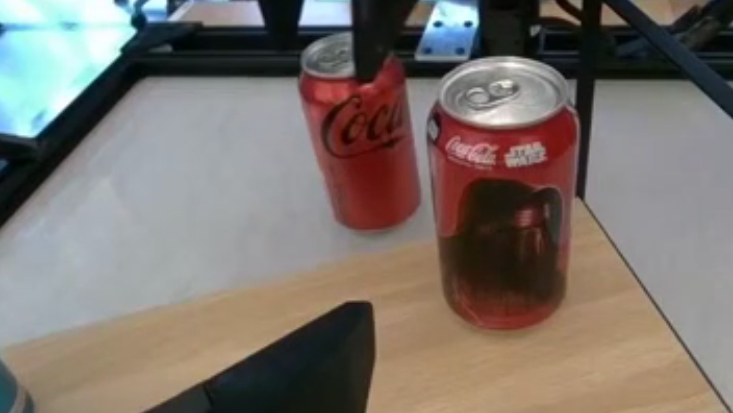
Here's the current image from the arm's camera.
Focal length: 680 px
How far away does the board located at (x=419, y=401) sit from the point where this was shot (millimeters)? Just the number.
303
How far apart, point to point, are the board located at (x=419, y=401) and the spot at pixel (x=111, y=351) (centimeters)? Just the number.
16.2
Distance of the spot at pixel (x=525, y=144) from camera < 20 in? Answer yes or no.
Yes.
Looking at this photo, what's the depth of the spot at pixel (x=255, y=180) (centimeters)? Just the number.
53.9
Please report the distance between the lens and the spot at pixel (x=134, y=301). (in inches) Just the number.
18.0
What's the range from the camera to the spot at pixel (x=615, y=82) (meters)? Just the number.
0.570
